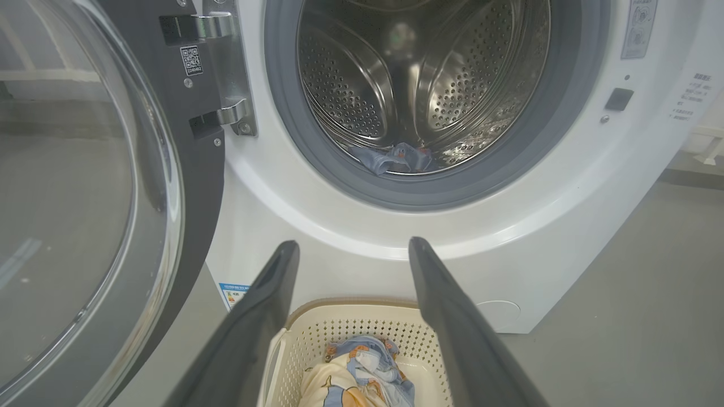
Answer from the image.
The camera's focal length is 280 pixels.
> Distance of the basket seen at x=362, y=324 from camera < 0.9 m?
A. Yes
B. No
A
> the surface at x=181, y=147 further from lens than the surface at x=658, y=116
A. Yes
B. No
B
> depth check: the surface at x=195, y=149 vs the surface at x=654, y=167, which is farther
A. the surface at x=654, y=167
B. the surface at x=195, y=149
A
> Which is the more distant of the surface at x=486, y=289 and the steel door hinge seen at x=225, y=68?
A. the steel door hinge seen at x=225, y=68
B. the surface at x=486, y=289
B
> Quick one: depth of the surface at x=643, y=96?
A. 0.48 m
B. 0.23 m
B
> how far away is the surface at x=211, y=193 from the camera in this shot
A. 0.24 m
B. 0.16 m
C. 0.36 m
A
